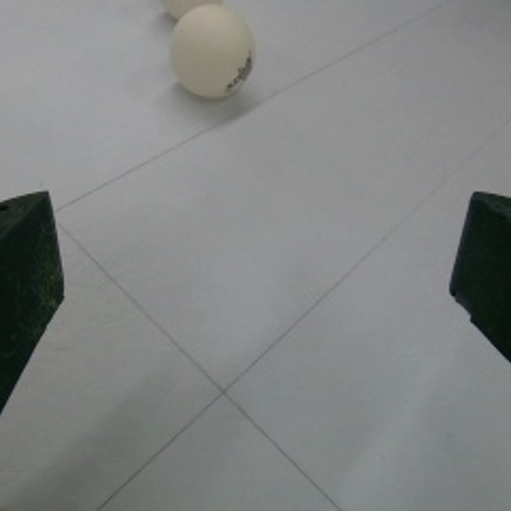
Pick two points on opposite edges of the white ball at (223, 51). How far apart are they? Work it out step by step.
True size ≈ 3.7 cm
Endpoints: (171, 51), (254, 51)
Size in the image = 254 - 171 = 83 px
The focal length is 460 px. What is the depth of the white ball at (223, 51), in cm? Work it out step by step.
Distance from the camera = focal length × true size / size in the image = 460 × 3.7 / 83 = 20.5 cm
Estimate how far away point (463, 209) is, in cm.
19.6
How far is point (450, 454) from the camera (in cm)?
13.1
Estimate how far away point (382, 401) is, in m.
0.139
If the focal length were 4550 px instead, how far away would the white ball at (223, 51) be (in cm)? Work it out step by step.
Distance from the camera = focal length × true size / size in the image = 4550 × 3.7 / 83 = 202.8 cm
